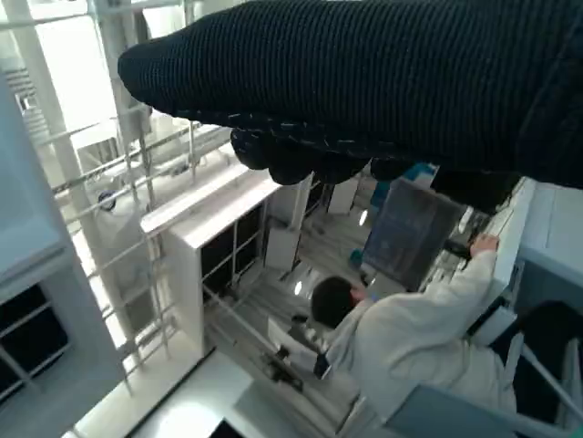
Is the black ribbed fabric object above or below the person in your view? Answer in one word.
Above
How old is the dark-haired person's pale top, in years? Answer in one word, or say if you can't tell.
Unknown
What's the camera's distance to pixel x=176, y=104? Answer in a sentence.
The distance between the lens and pixel x=176, y=104 is 0.082 metres.
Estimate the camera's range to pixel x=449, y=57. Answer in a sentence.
The scene depth at pixel x=449, y=57 is 0.055 metres.
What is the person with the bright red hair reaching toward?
The person's hair is dark, not red.
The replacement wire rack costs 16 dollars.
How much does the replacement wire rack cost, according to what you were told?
16 dollars
